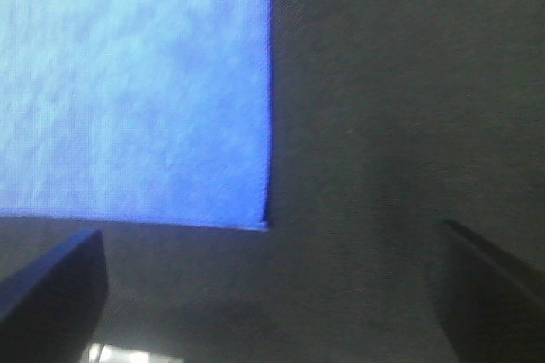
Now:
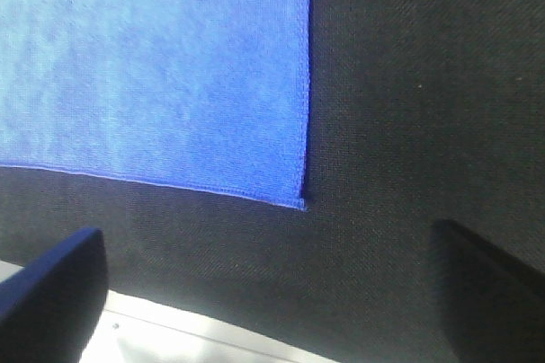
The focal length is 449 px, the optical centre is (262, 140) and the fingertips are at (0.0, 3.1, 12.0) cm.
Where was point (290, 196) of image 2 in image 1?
[255, 220]
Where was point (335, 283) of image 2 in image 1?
[289, 296]
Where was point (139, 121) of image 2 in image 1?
[126, 167]
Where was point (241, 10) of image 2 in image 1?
[218, 78]
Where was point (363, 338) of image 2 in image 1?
[314, 345]
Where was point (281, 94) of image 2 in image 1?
[247, 140]
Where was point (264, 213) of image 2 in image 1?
[232, 239]
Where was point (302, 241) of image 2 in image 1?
[263, 260]
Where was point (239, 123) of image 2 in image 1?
[213, 164]
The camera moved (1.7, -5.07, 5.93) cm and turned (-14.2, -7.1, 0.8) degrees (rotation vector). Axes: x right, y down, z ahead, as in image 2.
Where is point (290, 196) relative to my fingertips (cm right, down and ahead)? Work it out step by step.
Same point in image 1: (255, 220)
Lens distortion: small
Without the rotation = (255, 220) rotated by (14.2, 7.1, -0.8) degrees = (311, 108)
Shift in y = 108 − 196 = -88 px
Pixels from centre = 108 − 140 = -32 px
Depth = (focal length × move down − pixels from centre × move ahead) / shift = (449 × (-5.07) − (-32) × 5.93) / (-88) = (-2276.43 − (-189.76)) / (-88) = -2086.67 / (-88) = 23.7 cm
Right of the camera = (x − centre x) × depth / focal length = (290 − 262) × 23.7 / 449 = 1.5 cm
Down from the camera = (y − centre y) × depth / focal length = (196 − 140) × 23.7 / 449 = 3.0 cm
From the fingertips = (right, down, depth) − fingertips = (1.5, 3.0, 23.7) − (0.0, 3.1, 12.0) = (1.5, -0.1, 11.7) cm
Between the fingers? no
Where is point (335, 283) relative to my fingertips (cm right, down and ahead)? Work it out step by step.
Same point in image 1: (289, 296)
Lens distortion: small
Without the rotation = (289, 296) rotated by (14.2, 7.1, -0.8) degrees = (344, 179)
Shift in y = 179 − 283 = -104 px
Pixels from centre = 179 − 140 = 39 px
Depth = (focal length × move down − pixels from centre × move ahead) / shift = (449 × (-5.07) − 39 × 5.93) / (-104) = (-2276.43 − 231.27) / (-104) = -2507.7 / (-104) = 24.1 cm
Right of the camera = (x − centre x) × depth / focal length = (335 − 262) × 24.1 / 449 = 3.9 cm
Down from the camera = (y − centre y) × depth / focal length = (283 − 140) × 24.1 / 449 = 7.7 cm
From the fingertips = (right, down, depth) − fingertips = (3.9, 7.7, 24.1) − (0.0, 3.1, 12.0) = (3.9, 4.6, 12.1) cm
Between the fingers? no
